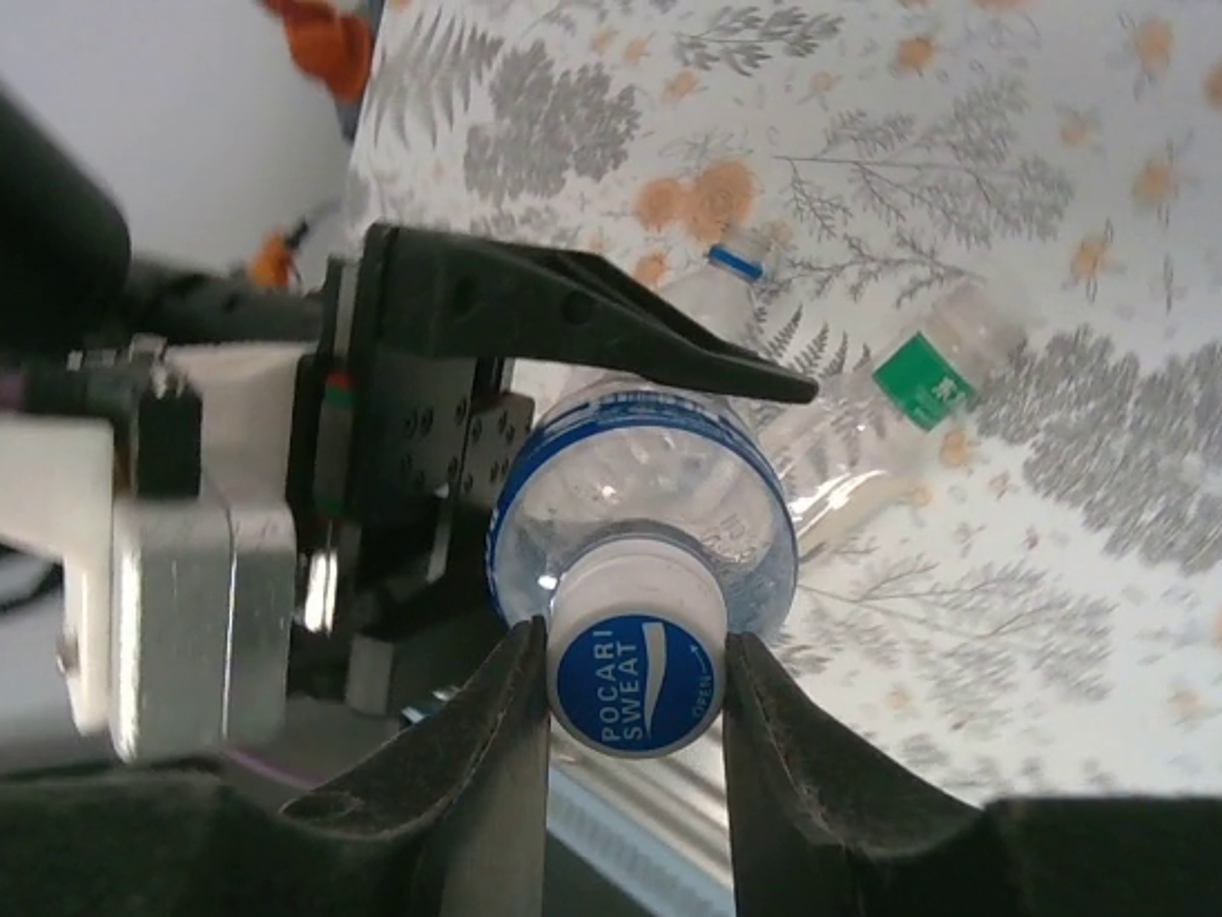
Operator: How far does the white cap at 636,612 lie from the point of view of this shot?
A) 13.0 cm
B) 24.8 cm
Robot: A
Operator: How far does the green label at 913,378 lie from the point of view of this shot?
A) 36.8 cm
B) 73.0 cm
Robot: A
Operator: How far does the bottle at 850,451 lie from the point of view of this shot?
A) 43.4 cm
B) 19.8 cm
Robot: A
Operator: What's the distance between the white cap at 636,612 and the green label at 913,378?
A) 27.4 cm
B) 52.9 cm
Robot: A
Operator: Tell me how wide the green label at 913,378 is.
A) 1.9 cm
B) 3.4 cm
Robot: B
